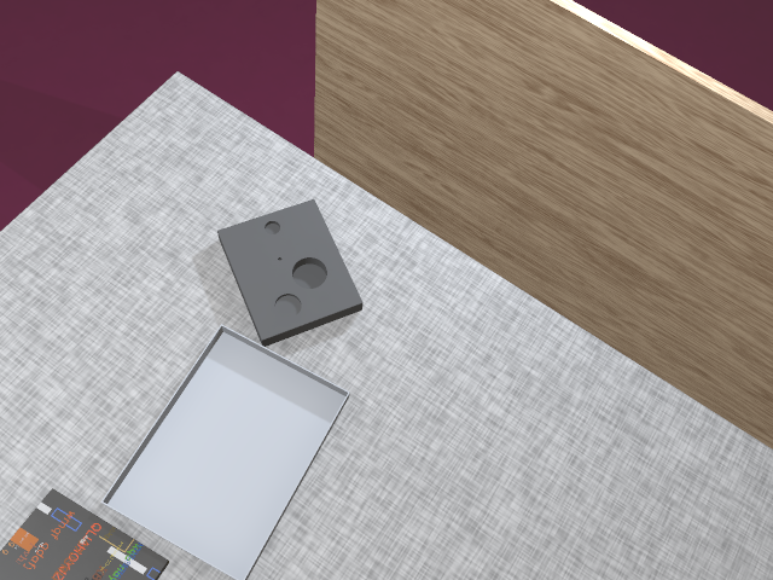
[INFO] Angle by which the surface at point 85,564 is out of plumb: 82°
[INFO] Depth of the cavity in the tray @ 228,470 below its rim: 19 millimetres
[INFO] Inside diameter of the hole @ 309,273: 43 millimetres
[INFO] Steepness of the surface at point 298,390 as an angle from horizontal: 0°
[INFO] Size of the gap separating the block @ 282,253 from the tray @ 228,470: 4 millimetres
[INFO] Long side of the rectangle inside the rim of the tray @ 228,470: 229 millimetres
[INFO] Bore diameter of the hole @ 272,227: 20 millimetres
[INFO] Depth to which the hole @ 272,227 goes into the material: 7 millimetres
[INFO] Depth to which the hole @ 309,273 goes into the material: 18 millimetres
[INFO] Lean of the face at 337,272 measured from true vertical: 90°
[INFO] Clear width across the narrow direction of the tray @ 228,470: 170 millimetres
